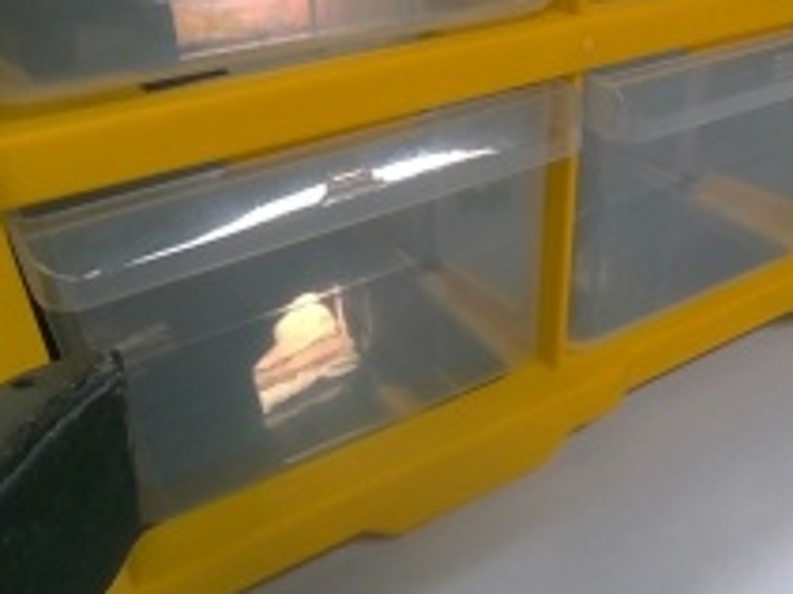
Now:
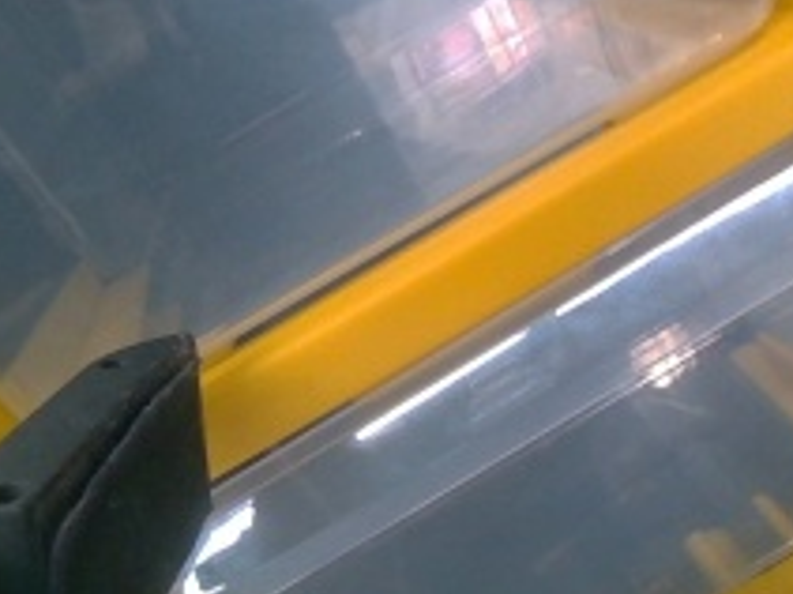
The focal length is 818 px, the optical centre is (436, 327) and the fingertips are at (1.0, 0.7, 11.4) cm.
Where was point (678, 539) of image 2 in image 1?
[371, 388]
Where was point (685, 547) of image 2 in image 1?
[377, 394]
